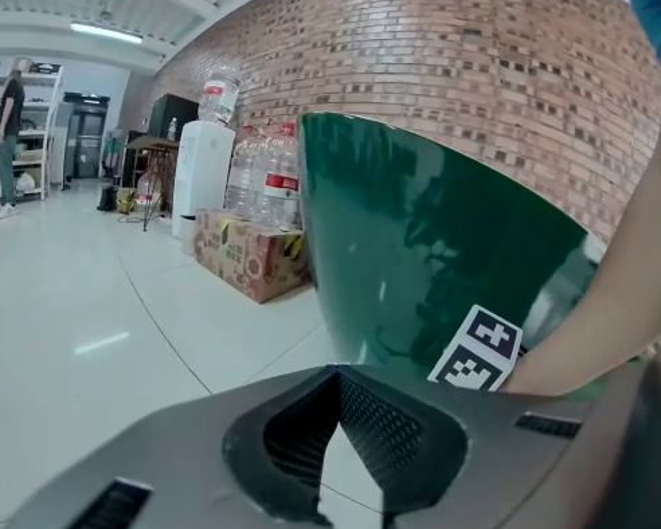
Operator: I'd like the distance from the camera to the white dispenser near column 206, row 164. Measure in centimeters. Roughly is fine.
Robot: Approx. 115 cm.
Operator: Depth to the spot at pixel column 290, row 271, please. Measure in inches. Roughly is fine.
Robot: Approx. 38 in.
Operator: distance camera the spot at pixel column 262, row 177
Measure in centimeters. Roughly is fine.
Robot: Approx. 90 cm.
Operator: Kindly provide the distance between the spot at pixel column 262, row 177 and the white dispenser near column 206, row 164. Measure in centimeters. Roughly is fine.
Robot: Approx. 62 cm.
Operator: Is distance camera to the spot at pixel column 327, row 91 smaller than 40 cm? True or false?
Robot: False.
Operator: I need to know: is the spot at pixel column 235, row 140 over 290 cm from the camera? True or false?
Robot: False.
